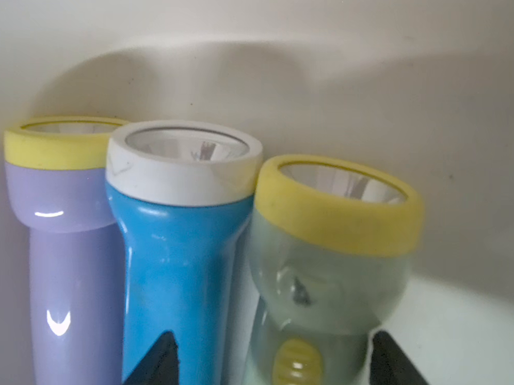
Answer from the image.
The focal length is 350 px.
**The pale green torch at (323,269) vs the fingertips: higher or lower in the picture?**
higher

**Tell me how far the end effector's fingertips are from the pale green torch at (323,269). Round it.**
3 cm

